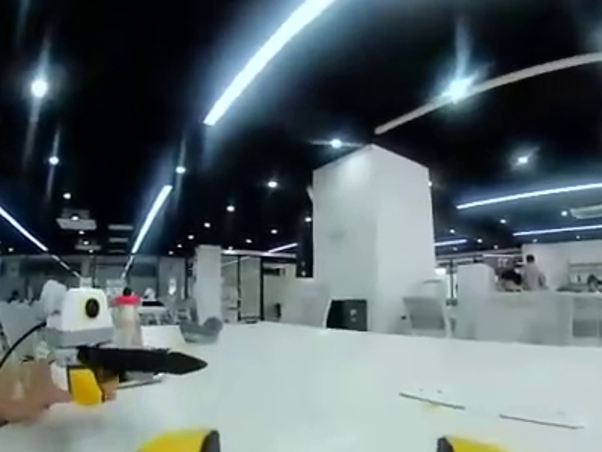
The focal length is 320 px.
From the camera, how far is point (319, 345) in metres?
0.860

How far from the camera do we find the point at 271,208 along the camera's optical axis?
5.020 meters

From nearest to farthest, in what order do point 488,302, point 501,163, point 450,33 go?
point 488,302
point 450,33
point 501,163

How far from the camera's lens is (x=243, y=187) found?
4442 millimetres

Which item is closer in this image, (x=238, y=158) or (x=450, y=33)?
(x=450, y=33)

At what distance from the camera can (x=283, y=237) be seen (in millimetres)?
5117

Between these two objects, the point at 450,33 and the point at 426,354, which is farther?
the point at 450,33

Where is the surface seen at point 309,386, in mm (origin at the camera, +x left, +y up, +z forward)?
(-11, -256, 463)

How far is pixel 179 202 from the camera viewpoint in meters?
4.713

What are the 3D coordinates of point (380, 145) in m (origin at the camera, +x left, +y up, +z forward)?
(-0.896, 0.964, 3.548)

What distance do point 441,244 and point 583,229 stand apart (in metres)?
2.574

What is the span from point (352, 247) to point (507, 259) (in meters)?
3.020

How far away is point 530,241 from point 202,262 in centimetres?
560.8

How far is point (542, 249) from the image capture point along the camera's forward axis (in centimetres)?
424.4

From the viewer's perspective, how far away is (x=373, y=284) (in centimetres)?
299.6

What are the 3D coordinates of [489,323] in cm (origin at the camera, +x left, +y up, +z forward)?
(-74.4, -35.6, 104.3)

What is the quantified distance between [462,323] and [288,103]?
97.70 inches

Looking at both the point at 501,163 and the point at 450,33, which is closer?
the point at 450,33

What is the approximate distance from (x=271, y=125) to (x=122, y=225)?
3.570m

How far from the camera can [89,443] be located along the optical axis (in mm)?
219

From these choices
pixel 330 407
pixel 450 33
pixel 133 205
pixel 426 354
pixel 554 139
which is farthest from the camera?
pixel 133 205

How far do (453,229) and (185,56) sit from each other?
4408 millimetres

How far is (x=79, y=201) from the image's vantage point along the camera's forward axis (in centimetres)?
422.3
